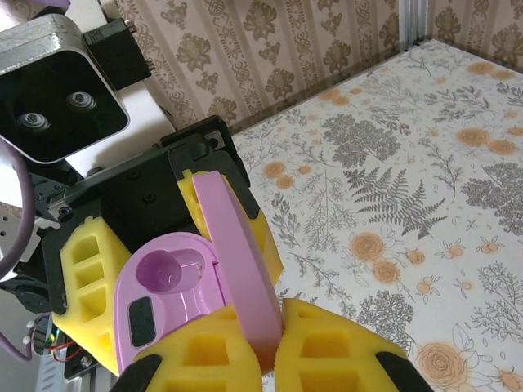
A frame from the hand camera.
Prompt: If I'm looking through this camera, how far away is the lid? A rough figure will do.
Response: Approx. 7 cm

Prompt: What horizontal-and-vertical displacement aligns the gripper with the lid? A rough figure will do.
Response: Left by 1 cm, up by 3 cm

